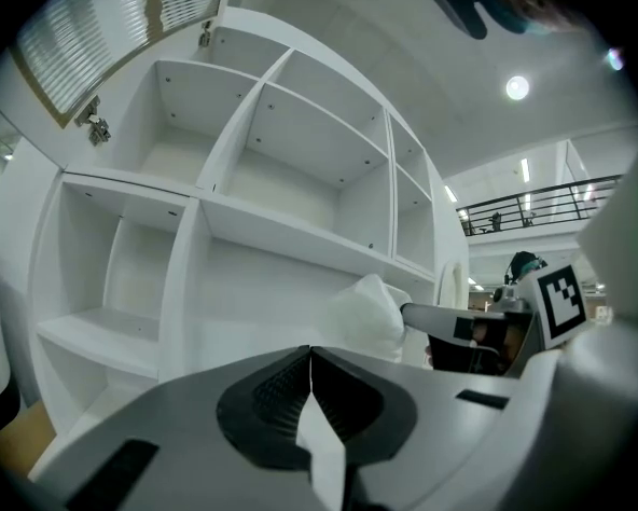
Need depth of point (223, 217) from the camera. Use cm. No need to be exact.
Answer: 25cm.
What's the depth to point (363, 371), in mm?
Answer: 69mm.
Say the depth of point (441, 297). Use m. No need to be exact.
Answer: 1.06m.
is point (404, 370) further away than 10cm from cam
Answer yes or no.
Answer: No.
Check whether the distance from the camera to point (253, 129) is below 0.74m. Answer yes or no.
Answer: Yes.
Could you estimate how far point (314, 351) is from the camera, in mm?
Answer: 96mm.
